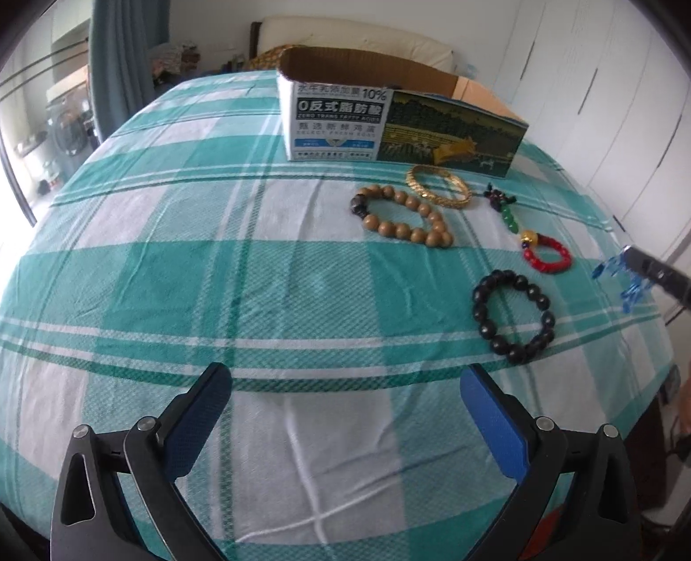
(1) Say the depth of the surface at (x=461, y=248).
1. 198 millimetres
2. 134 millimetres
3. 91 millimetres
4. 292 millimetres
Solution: 1
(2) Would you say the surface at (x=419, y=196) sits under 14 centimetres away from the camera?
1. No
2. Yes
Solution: 1
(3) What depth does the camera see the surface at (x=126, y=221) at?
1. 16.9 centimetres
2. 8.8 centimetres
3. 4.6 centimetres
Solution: 1
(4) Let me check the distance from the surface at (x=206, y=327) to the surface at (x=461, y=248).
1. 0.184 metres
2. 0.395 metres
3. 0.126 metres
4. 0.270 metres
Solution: 1
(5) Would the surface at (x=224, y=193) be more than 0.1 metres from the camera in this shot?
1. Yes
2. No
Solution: 1
